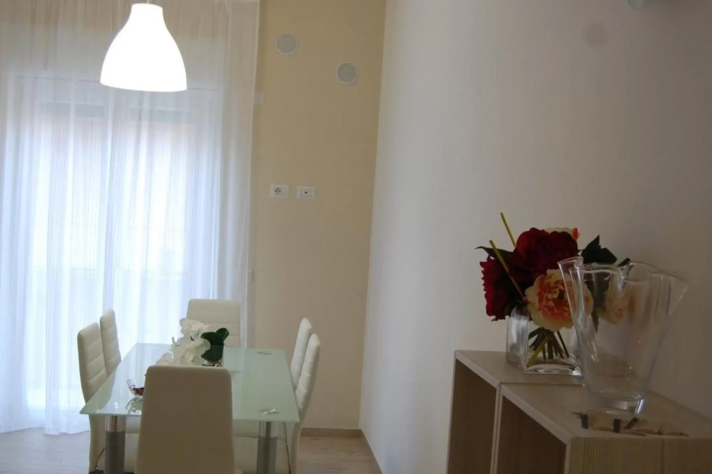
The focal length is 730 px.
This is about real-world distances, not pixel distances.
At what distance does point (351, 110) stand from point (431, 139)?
153 centimetres

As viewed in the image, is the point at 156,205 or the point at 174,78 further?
the point at 156,205

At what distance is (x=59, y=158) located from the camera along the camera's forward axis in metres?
4.67

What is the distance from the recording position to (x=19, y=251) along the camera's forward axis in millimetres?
4663

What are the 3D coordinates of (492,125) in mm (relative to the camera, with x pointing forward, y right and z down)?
(2702, 497, -407)

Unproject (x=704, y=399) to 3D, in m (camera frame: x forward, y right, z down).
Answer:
(1.30, 0.61, 0.29)

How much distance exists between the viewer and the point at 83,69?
4713mm

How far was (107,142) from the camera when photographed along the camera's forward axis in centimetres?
471

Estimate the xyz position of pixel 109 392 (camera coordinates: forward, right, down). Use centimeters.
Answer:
(294, -101, 63)

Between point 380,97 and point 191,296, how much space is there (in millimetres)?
1845

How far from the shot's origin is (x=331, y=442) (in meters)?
4.99

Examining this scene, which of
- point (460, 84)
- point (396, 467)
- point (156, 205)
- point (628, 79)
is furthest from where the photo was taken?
point (156, 205)

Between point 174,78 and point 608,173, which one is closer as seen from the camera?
point 608,173

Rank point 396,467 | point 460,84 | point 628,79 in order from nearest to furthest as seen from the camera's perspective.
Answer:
1. point 628,79
2. point 460,84
3. point 396,467

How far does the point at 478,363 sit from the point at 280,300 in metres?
3.46

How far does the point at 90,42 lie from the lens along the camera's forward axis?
4.72 meters

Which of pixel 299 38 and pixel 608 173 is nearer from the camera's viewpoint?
pixel 608 173

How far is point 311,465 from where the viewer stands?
4486 millimetres

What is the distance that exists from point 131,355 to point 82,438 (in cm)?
139

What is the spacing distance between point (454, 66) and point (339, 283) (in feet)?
7.11

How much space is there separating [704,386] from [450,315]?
1.73 metres

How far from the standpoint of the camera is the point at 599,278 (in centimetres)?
127

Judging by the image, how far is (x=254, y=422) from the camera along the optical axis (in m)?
2.85
